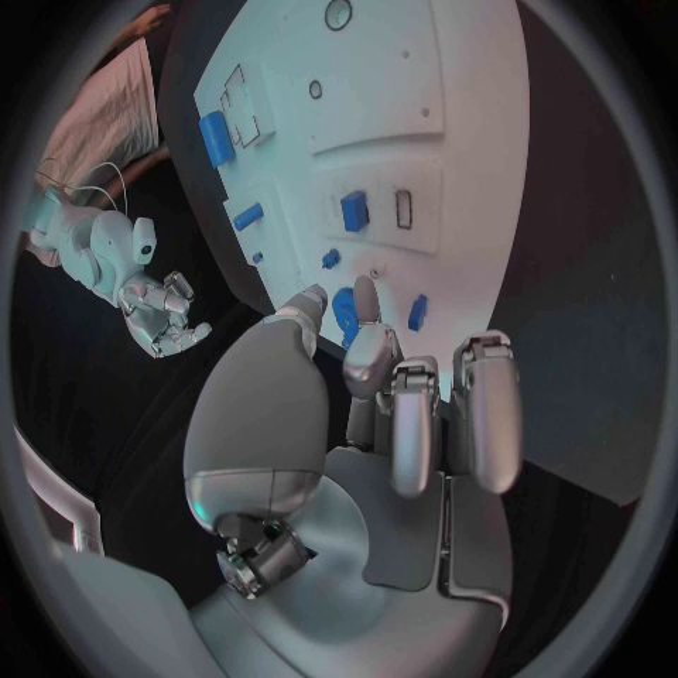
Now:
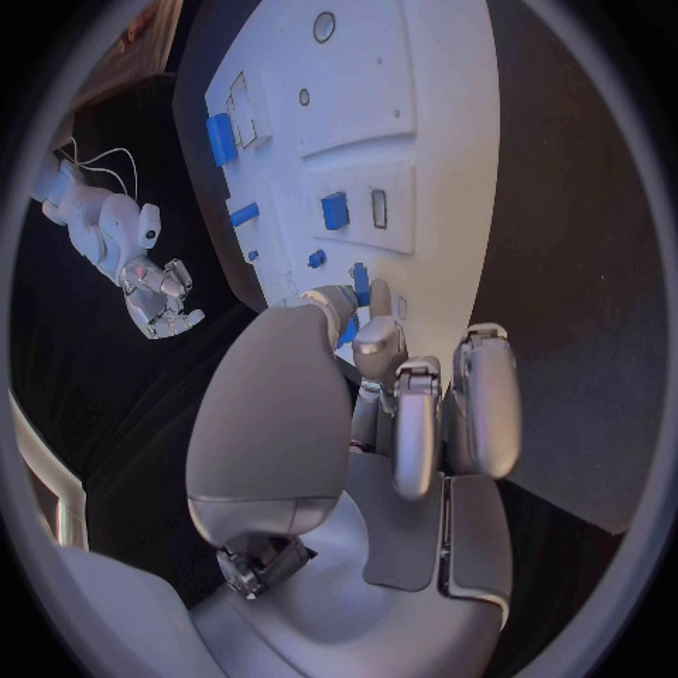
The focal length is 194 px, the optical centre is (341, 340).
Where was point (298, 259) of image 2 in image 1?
[309, 259]
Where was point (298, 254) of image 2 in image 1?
[309, 255]
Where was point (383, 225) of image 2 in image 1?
[407, 225]
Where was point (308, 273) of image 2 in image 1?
[320, 273]
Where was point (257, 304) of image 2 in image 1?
[262, 306]
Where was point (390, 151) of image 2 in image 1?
[415, 150]
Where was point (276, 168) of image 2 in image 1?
[281, 167]
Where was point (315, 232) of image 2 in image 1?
[329, 232]
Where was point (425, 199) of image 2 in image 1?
[452, 201]
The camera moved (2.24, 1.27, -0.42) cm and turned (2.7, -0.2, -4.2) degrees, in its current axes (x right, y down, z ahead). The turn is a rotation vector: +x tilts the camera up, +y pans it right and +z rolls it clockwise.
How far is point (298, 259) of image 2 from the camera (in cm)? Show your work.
Match in image 1: (309, 259)
Lens distortion: too large to triangulate
Depth ≈ 25.2 cm
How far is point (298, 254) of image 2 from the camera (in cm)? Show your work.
Match in image 1: (309, 255)
Lens distortion: too large to triangulate
Depth ≈ 24.5 cm
